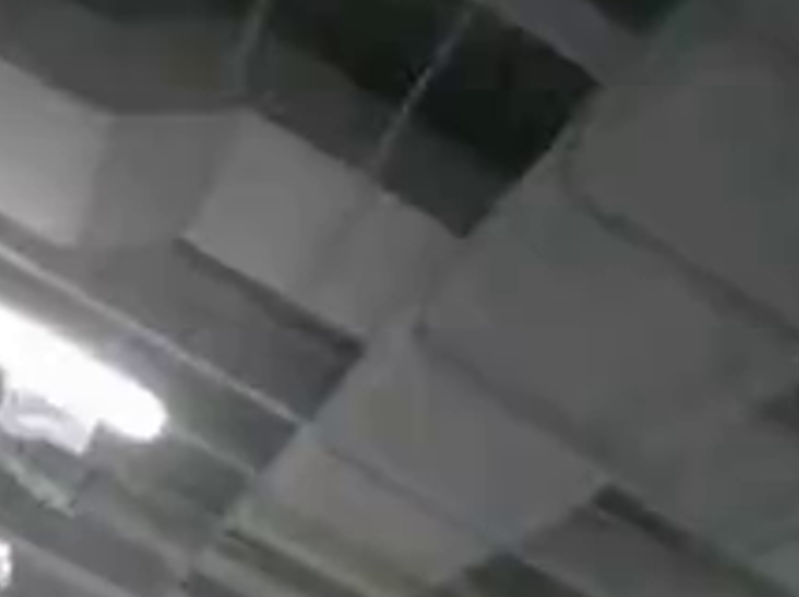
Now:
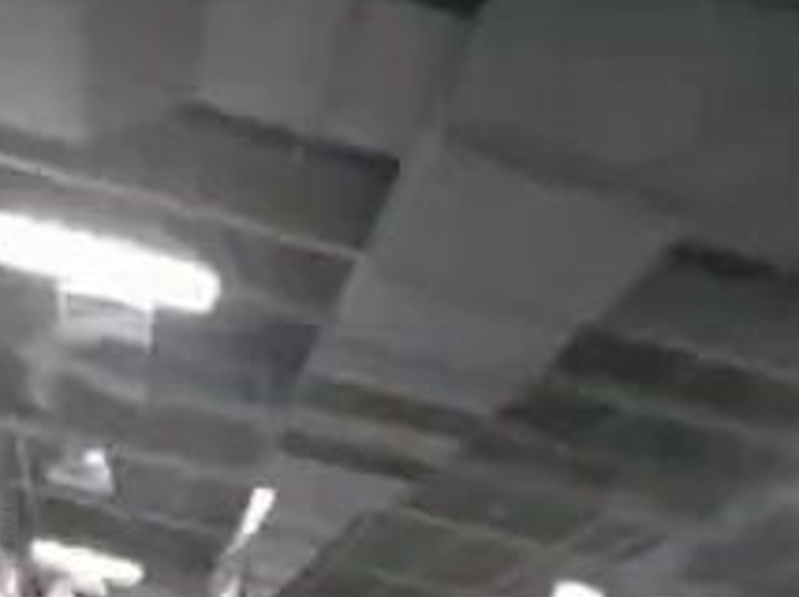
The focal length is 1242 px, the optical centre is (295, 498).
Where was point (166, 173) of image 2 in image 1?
[141, 298]
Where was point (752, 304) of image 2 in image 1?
[662, 567]
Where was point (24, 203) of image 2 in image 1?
out of view
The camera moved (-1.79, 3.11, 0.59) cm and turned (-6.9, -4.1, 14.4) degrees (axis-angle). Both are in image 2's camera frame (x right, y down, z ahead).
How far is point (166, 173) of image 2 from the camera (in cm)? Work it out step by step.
Same point in image 1: (141, 298)
Lens distortion: small
Corrected for the turn = (141, 298) rotated by (6.9, 4.1, -14.4) degrees = (163, 179)
Shift in y = 179 − 173 = 6 px, too small to triangulate
Depth by eye ≈ 573.3 cm
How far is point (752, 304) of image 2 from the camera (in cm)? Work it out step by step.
Same point in image 1: (662, 567)
Lens distortion: small
Corrected for the turn = (662, 567) rotated by (6.9, 4.1, -14.4) degrees = (749, 311)
Shift in y = 311 − 304 = 7 px, too small to triangulate
Depth by eye ≈ 538.6 cm
